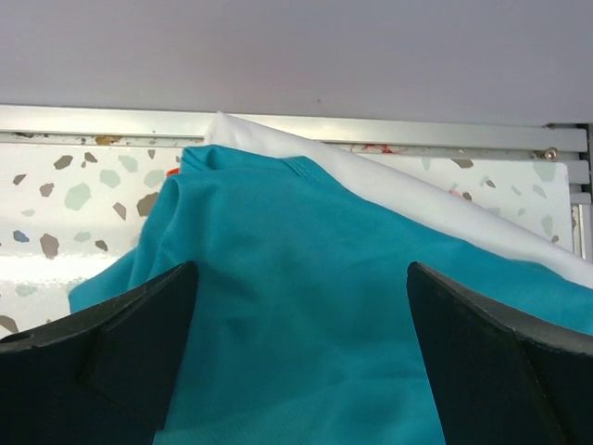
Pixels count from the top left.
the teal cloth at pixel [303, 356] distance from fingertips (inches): 2
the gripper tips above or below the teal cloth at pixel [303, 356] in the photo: above
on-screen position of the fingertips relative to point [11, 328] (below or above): above
